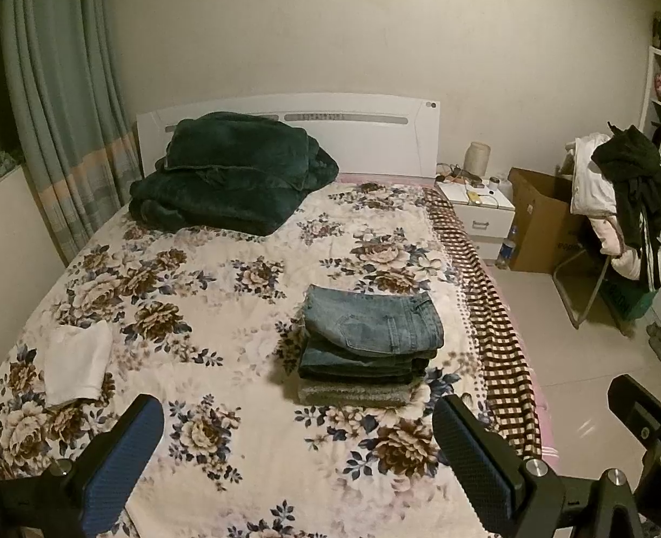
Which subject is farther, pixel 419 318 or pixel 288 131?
pixel 288 131

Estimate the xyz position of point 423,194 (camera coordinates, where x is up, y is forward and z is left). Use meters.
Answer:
(0.395, 1.676, -0.494)

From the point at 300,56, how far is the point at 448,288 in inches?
55.95

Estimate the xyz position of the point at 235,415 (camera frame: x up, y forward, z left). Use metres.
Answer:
(-0.343, 0.702, 0.218)

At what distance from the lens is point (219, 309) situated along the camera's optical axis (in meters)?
0.967

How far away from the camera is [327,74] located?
161.4 cm

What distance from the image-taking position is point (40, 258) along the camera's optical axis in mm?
1147

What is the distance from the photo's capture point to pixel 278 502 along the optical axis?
0.557 meters

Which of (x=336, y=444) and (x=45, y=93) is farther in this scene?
(x=45, y=93)

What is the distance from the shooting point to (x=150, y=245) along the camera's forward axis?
123.1 cm

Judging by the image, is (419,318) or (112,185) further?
(112,185)

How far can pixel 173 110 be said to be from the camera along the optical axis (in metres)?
1.653

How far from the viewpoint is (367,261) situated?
1188mm

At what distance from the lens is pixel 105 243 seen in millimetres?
1247

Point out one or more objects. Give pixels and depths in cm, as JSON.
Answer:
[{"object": "dark green blanket", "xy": [229, 171], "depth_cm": 133.6}, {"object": "small folded white garment", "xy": [78, 361], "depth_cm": 72.5}, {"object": "floral bed cover", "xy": [240, 447], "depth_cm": 64.0}, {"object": "white headboard", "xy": [348, 123], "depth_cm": 169.2}]

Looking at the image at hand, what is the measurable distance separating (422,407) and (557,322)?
1.481 m

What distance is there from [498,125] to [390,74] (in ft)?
2.457

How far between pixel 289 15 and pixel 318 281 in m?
1.457
